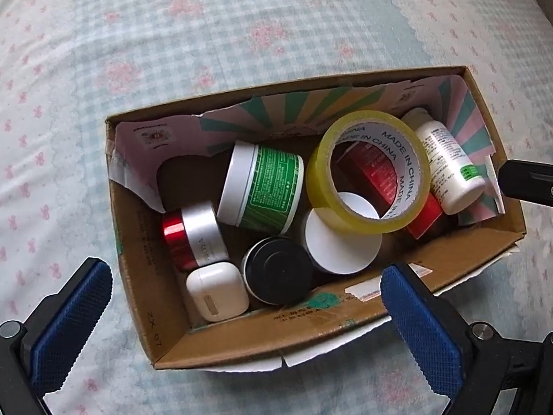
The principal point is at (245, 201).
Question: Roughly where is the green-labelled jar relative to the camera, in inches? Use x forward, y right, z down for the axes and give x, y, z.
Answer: 9.1, 0.4, 0.5

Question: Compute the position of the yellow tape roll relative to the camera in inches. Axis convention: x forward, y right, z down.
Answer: 10.4, 4.3, 0.0

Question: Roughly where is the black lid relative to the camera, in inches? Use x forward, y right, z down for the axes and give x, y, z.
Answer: 9.2, 0.9, 3.0

